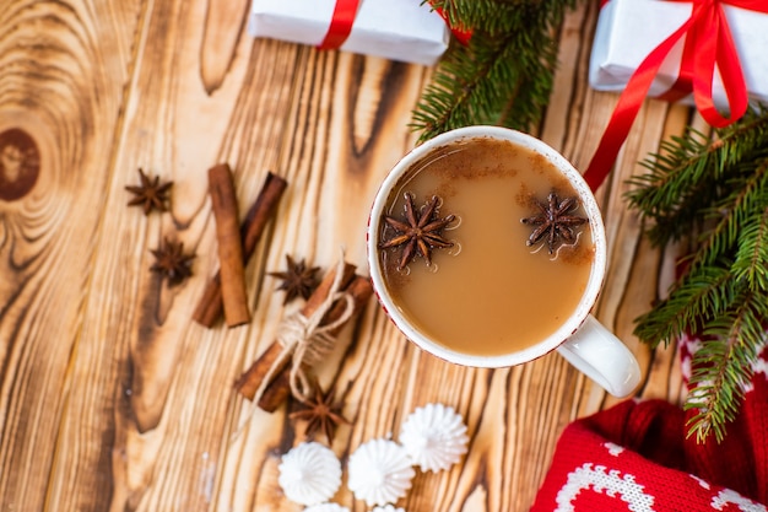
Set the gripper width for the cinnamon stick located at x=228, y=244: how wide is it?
1.0 cm.
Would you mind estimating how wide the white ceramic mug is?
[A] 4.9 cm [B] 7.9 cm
[B]
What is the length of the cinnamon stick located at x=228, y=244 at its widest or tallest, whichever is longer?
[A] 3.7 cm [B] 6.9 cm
[B]
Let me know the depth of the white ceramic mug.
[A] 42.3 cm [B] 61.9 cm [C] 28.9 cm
[A]
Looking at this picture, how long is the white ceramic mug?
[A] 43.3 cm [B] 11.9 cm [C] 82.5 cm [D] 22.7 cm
[B]
